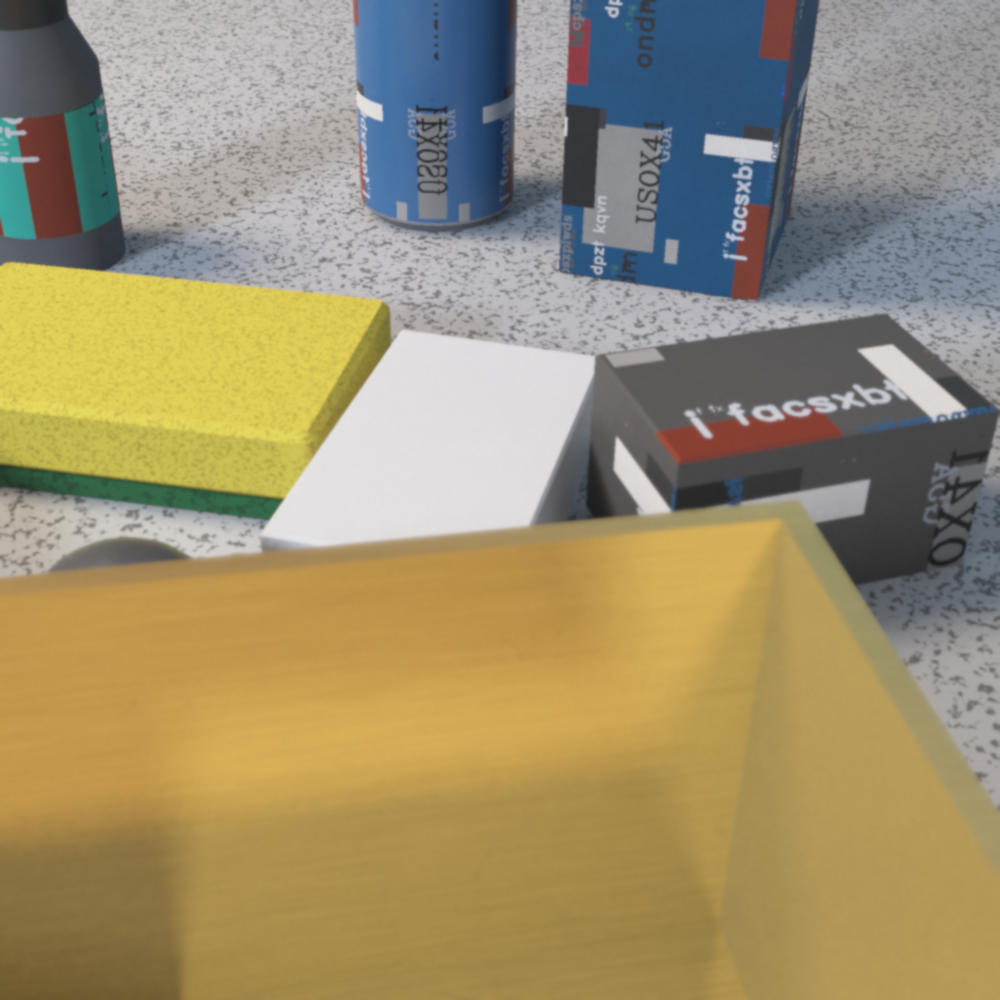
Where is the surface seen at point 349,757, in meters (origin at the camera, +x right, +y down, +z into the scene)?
(-0.021, 0.037, 0.202)

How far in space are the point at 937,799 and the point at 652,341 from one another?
0.903ft

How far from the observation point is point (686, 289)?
443mm

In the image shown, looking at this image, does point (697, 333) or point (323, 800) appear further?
point (697, 333)

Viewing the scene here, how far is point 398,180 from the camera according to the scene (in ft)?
1.534

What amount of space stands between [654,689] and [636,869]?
3.8 centimetres

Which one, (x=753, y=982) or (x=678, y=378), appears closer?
(x=753, y=982)

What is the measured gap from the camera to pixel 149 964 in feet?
0.717

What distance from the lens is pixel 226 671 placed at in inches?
7.44

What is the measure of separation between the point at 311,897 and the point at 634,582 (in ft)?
0.237

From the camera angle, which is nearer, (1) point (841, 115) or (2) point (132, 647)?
(2) point (132, 647)

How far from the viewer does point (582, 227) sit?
443 millimetres

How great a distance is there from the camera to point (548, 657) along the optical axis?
0.198 m

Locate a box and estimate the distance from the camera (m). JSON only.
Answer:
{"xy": [799, 436], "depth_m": 0.293}

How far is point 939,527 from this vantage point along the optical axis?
319 mm

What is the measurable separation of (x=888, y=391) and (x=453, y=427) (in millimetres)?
98

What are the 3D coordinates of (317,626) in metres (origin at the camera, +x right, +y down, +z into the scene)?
(-0.024, 0.017, 0.188)

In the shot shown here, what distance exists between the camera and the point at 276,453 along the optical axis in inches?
12.86
